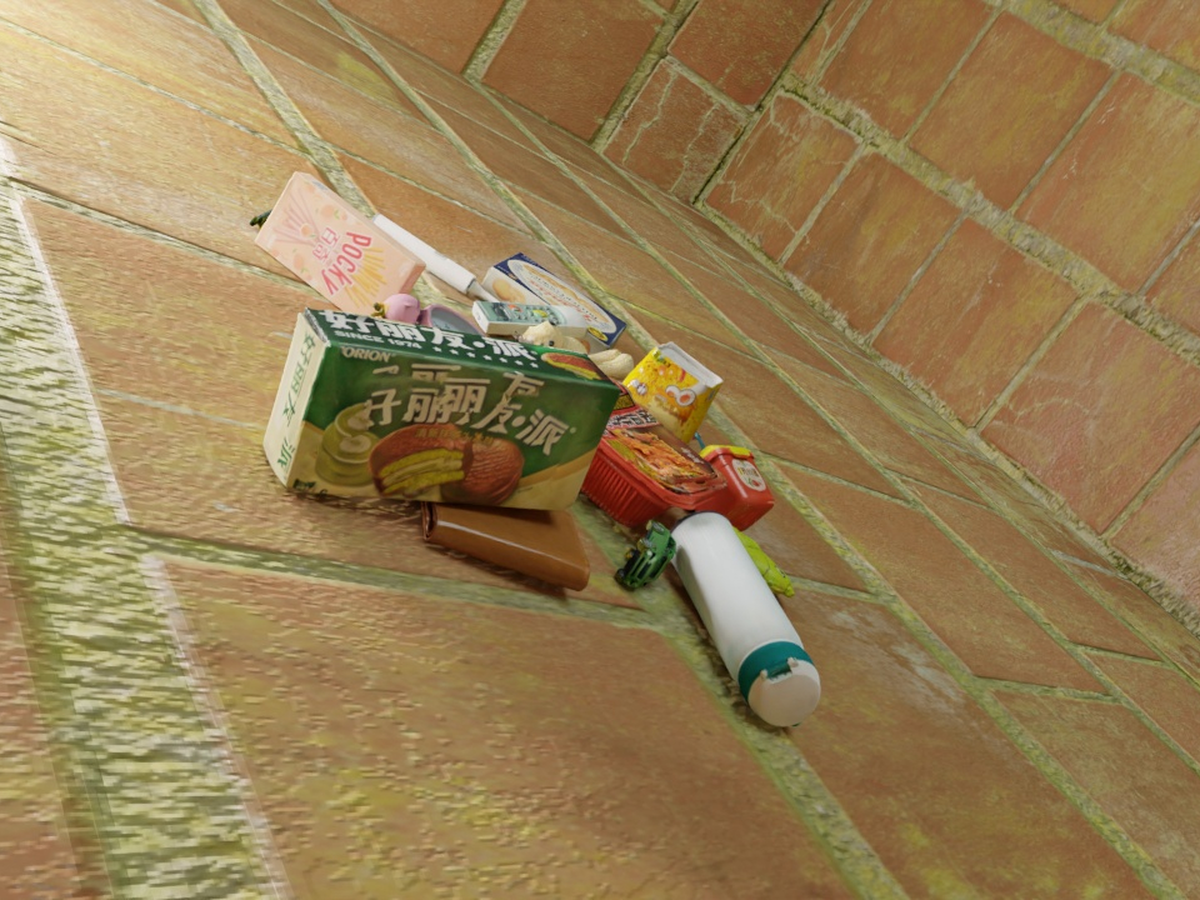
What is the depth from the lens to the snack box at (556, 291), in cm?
151.3
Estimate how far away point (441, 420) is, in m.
0.805
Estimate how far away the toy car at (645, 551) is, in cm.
99.8
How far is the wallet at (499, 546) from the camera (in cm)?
89.3
